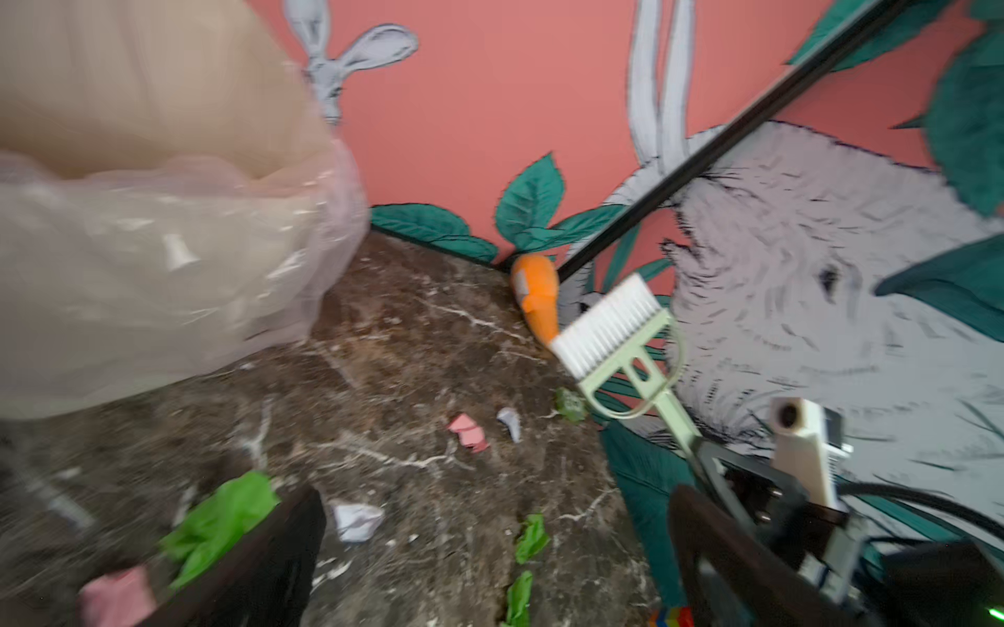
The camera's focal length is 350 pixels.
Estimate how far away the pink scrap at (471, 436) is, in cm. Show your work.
Physical size: about 6.2 cm
Opposite edges: (454, 419), (484, 449)
Apparent size = sqrt((484 - 454)^2 + (449 - 419)^2) = 42 px
Depth = focal length * physical size / apparent size = 350 * 6.2 / 42 = 51.7 cm
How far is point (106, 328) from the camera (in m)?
0.155
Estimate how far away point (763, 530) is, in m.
0.265
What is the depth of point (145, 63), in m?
0.273
